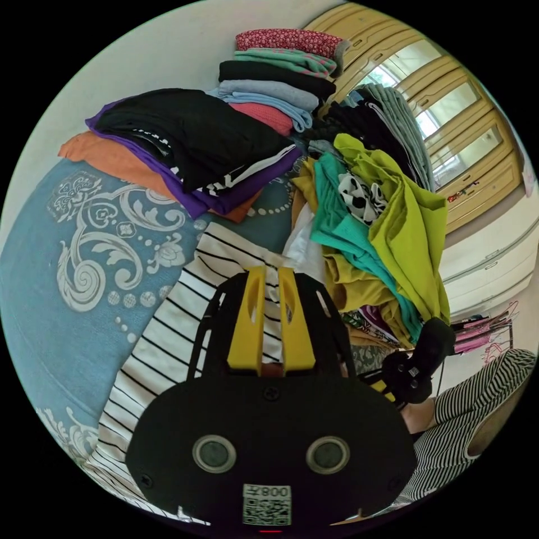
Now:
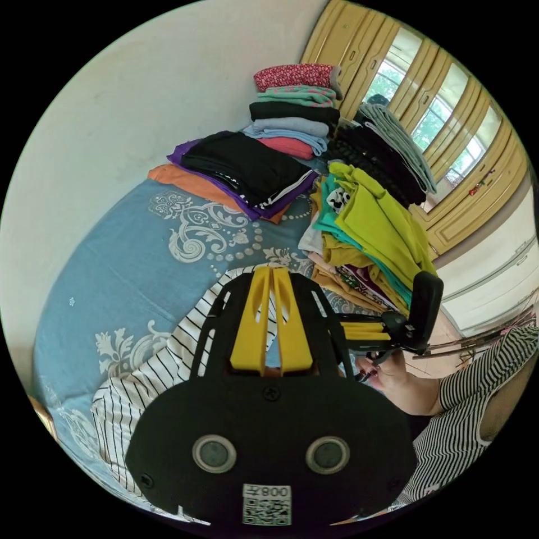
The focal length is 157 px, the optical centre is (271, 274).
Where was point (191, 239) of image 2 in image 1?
[85, 261]
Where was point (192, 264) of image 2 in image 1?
[88, 314]
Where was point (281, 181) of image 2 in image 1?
[253, 150]
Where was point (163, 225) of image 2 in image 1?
[54, 234]
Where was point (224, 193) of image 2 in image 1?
[146, 167]
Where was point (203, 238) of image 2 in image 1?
[103, 259]
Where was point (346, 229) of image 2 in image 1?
[384, 255]
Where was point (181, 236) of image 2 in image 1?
[73, 254]
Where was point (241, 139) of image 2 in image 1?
[196, 94]
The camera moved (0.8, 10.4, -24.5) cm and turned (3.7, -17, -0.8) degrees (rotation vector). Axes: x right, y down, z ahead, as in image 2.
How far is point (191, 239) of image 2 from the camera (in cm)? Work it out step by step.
Same point in image 1: (85, 261)
Lens distortion: too large to triangulate
Estimated depth ≈ 48.5 cm
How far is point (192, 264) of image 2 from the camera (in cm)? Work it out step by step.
Same point in image 1: (88, 314)
Lens distortion: too large to triangulate
Estimated depth ≈ 45.6 cm
